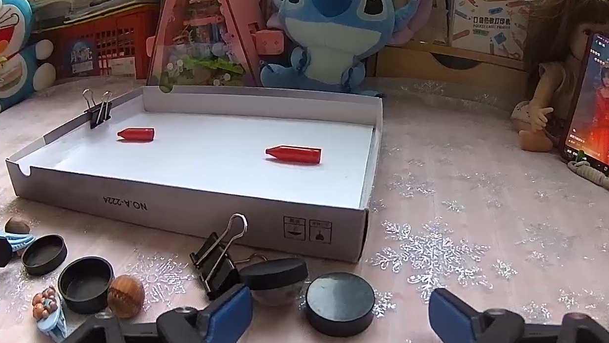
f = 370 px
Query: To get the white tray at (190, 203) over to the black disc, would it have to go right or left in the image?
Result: right
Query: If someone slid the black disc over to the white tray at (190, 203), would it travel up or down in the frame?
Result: up
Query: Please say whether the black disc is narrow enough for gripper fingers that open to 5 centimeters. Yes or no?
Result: Yes
